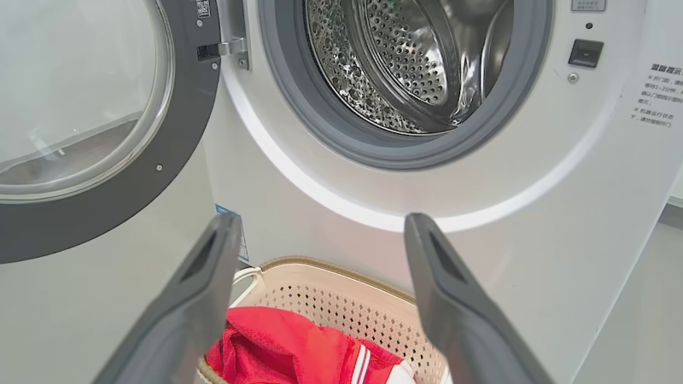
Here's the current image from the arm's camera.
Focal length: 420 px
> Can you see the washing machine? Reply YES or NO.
YES
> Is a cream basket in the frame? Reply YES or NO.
YES
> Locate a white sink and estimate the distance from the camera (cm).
not in frame
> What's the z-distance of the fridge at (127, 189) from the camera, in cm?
not in view
